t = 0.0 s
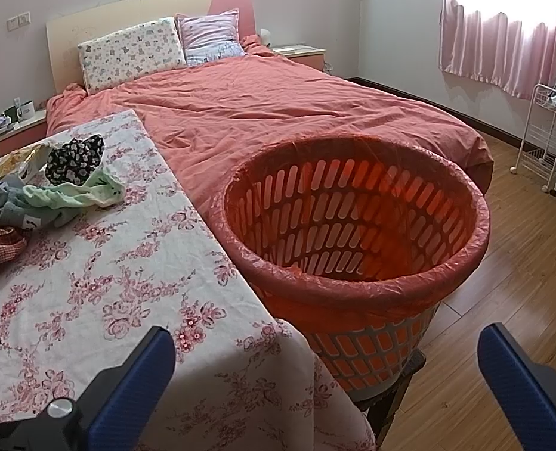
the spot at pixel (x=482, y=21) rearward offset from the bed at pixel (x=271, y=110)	2.0 feet
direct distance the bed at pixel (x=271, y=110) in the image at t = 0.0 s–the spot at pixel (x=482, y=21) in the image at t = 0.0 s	5.9 feet
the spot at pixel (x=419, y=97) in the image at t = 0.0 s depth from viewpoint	9.0 feet
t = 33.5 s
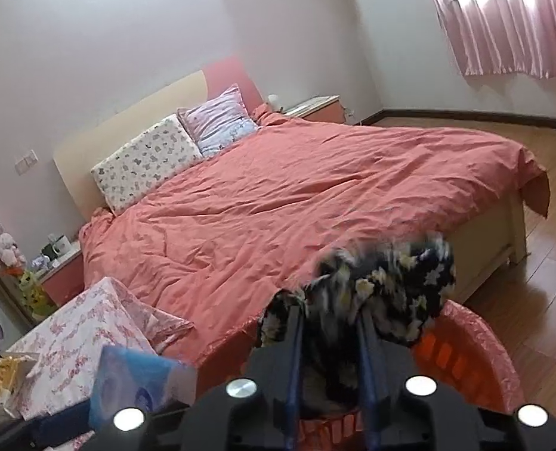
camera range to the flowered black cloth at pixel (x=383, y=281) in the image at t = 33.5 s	0.4 feet
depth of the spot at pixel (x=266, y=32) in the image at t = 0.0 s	8.4 feet
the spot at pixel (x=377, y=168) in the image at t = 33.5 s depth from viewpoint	3.6 feet
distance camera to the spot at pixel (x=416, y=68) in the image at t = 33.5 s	8.4 feet
